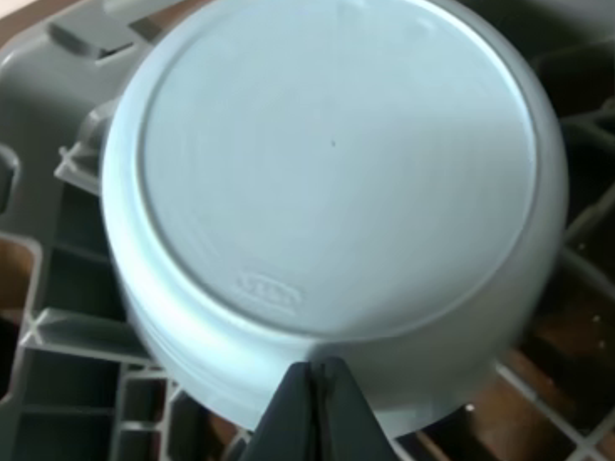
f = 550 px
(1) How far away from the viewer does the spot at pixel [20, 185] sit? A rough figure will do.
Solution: around 209 mm
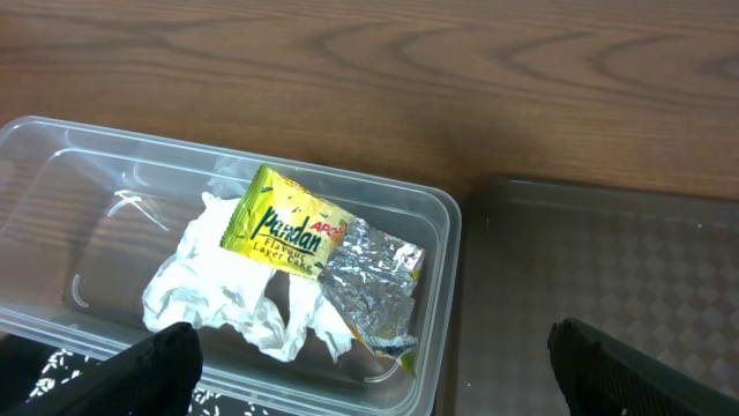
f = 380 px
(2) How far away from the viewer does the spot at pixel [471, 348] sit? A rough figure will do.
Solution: around 274 mm
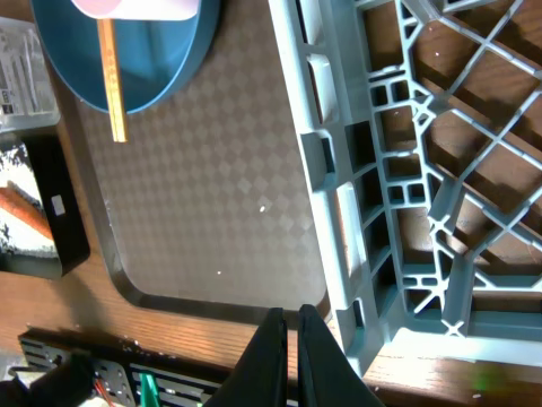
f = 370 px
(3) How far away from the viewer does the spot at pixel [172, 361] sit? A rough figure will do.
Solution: around 458 mm
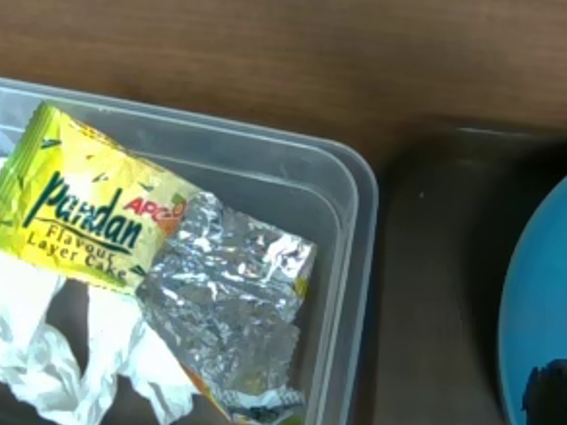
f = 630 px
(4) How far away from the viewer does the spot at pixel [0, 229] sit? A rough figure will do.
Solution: around 220 mm
